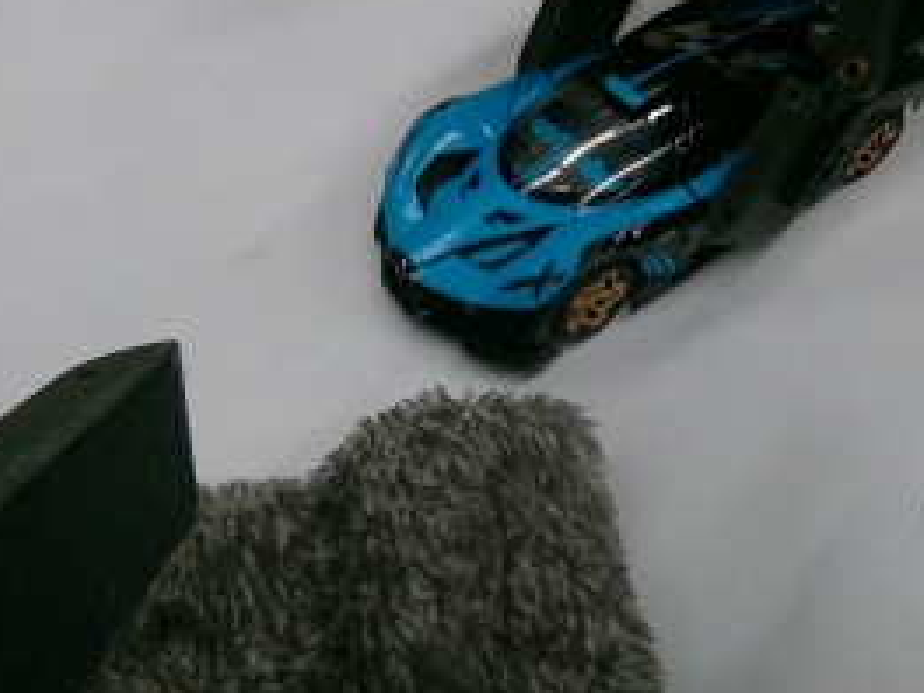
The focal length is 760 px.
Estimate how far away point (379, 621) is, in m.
0.11
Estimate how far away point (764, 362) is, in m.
0.17
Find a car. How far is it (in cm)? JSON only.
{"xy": [558, 173], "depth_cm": 17.5}
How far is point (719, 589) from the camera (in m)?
0.14
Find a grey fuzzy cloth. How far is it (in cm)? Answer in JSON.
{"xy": [393, 596], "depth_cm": 11.5}
